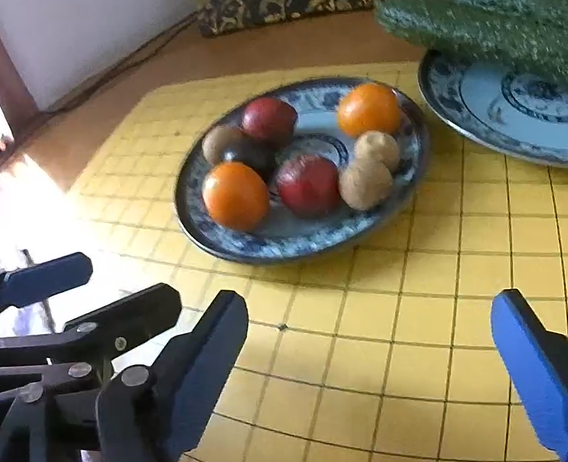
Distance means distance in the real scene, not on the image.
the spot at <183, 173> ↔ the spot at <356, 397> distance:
16.4 cm.
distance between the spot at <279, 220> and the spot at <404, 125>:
8.8 cm.
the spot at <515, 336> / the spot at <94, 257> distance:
24.3 cm.
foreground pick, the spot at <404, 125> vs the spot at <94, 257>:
The spot at <404, 125>.
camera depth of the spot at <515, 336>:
8.7 cm.
